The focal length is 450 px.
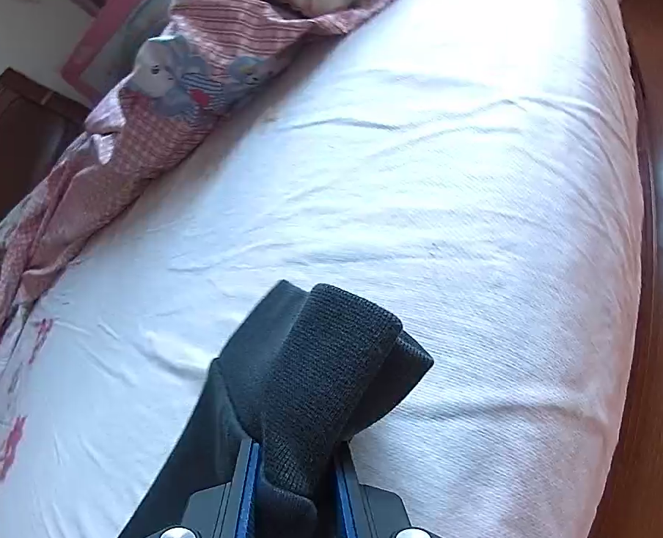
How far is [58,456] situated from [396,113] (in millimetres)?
399

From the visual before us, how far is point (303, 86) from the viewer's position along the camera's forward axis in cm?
42.5

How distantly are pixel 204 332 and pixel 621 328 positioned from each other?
234 millimetres

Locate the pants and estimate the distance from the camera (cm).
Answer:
[331,367], 11.0 cm

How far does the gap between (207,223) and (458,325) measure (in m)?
0.27

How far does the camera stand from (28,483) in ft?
1.16

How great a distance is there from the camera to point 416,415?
15.9 cm

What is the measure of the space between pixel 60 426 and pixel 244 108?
0.41 meters

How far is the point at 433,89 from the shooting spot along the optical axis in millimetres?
278

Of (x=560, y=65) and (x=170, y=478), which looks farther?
(x=560, y=65)

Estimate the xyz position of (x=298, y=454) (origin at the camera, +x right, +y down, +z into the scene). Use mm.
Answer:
(-8, 45, 103)

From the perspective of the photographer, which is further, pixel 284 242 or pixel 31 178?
pixel 31 178

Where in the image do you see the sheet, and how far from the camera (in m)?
[441,183], 0.222 m

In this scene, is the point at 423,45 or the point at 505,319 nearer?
the point at 505,319

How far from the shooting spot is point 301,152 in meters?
0.34

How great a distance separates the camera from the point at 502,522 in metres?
0.13

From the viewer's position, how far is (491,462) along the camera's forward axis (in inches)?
5.46

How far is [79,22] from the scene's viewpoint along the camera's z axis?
186.1 centimetres

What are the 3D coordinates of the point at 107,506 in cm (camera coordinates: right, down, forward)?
(-14.6, 15.0, 24.0)
